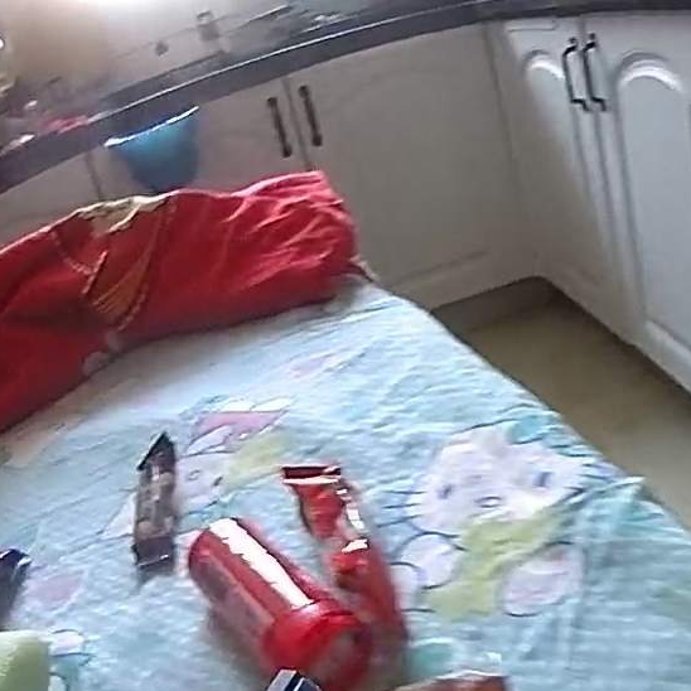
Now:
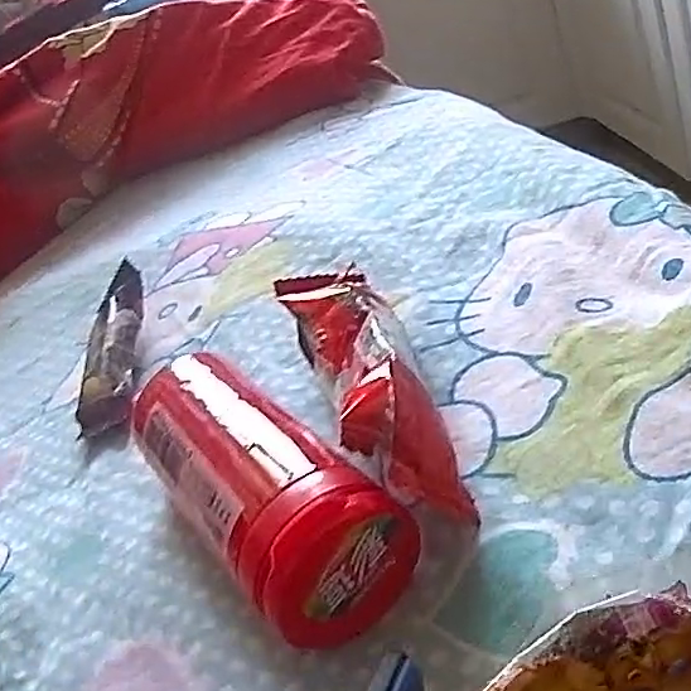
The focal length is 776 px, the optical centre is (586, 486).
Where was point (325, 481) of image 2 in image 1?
[320, 608]
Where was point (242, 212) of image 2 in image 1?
[248, 400]
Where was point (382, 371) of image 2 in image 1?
[359, 543]
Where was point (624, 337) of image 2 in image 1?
[508, 525]
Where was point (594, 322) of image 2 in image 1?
[490, 514]
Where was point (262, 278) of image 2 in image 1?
[269, 460]
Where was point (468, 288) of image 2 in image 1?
[411, 483]
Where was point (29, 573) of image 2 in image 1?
[104, 654]
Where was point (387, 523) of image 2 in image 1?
[356, 634]
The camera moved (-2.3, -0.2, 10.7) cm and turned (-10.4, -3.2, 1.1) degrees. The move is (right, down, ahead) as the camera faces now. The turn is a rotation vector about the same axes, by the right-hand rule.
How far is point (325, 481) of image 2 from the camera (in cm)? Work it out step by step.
In image 1: (320, 608)
Lens distortion: too large to triangulate
Depth ≈ 13.8 cm
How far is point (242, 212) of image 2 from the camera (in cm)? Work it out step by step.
In image 1: (248, 400)
Lens distortion: too large to triangulate
Depth ≈ 28.6 cm
